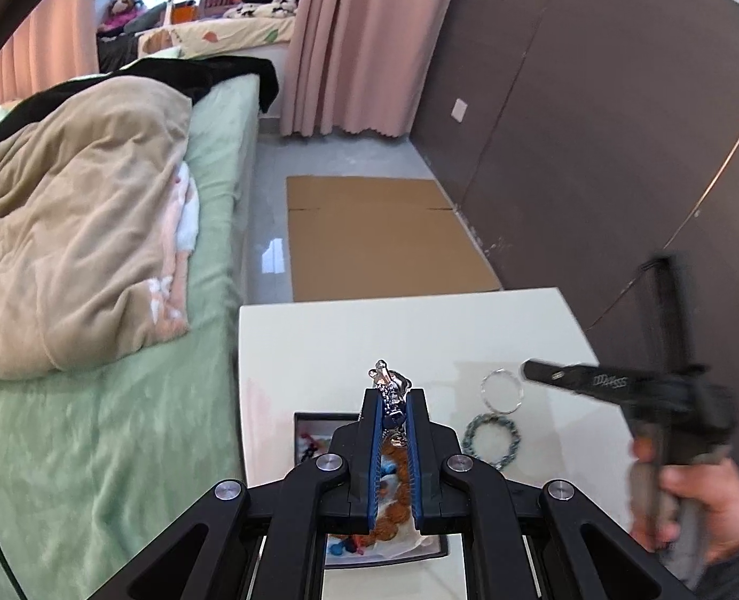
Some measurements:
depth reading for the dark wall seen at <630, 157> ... 540 mm
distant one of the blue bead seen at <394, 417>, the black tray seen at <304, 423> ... The black tray
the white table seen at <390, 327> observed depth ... 362 mm
